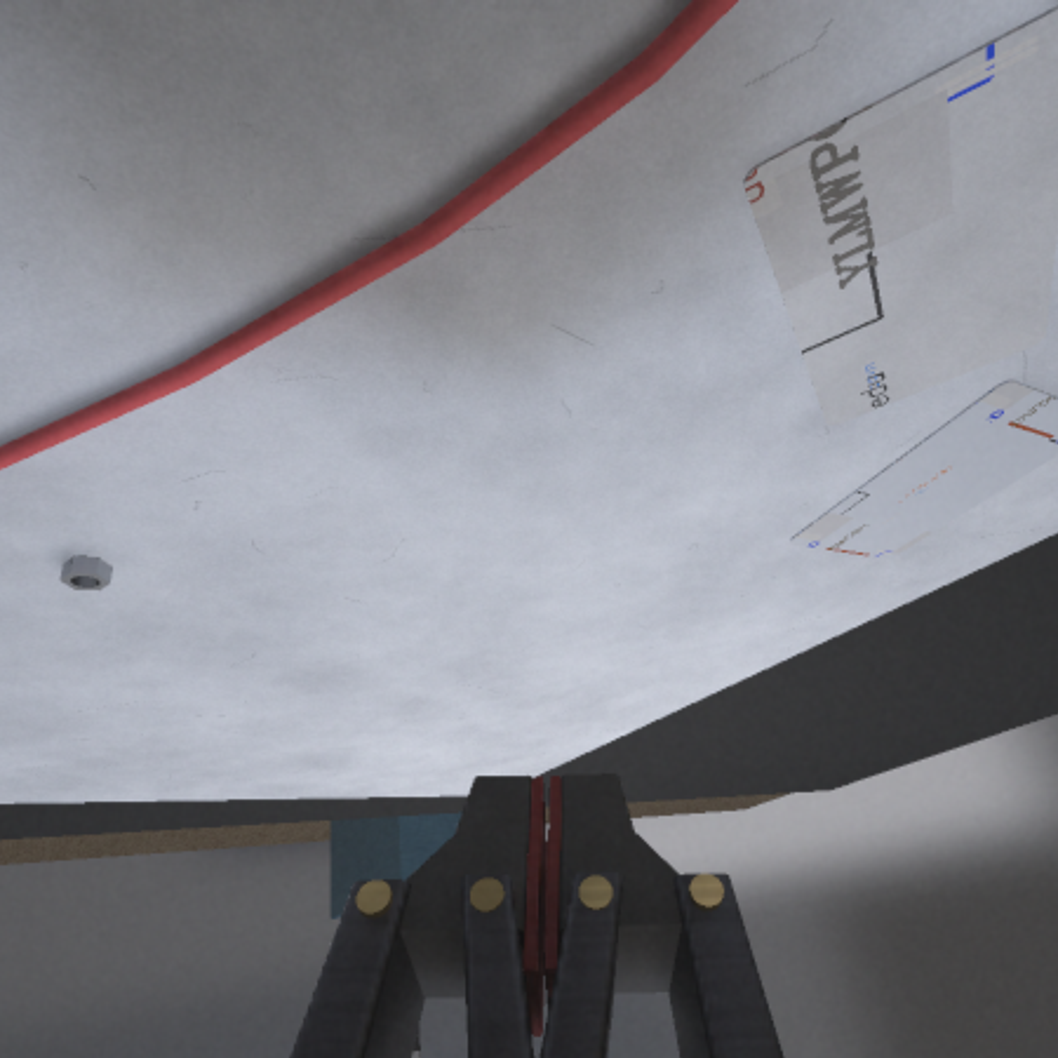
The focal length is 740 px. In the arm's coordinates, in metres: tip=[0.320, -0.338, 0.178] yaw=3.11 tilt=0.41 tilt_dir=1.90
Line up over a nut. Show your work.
Nut: at (85, 572)
Where the gripper would land: (493, 396)
Offset right in the image ≈ -0.110 m
Offset up in the image ≈ -0.044 m
Image right, in the arm's axes = (cos(yaw), sin(yaw)) = (cos(3.11), sin(3.11)) = (-1.000, 0.032)
Image up, in the arm's axes = (-sin(yaw), cos(yaw)) = (-0.032, -1.000)
Move = offset right * image right + offset up * image up = -0.110 * (-1.000, 0.032) + (-0.044) * (-0.032, -1.000) = (0.111, 0.040) m
New position = tip + move = (0.320, -0.338) + (0.111, 0.040) = (0.431, -0.298) m
Length of the move = sqrt(0.111^2 + 0.040^2) = 0.118 m
Lined up to begin with (within 0.02 m)? 0.118 >= 0.02, so no
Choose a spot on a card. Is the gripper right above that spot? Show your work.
Card: at (925, 222)
Where the gripper would land: (493, 396)
Offset right in the image ≈ 0.087 m
Offset up in the image ≈ 0.036 m
Image right, in the arm's axes = (cos(yaw), sin(yaw)) = (cos(3.11), sin(3.11)) = (-1.000, 0.032)
Image up, in the arm's axes = (-sin(yaw), cos(yaw)) = (-0.032, -1.000)
Move = offset right * image right + offset up * image up = 0.087 * (-1.000, 0.032) + 0.036 * (-0.032, -1.000) = (-0.088, -0.033) m
New position = tip + move = (0.320, -0.338) + (-0.088, -0.033) = (0.232, -0.371) m
Length of the move = sqrt((-0.088)^2 + (-0.033)^2) = 0.094 m
Lined up (within 0.02 m)? 0.094 >= 0.02, so no
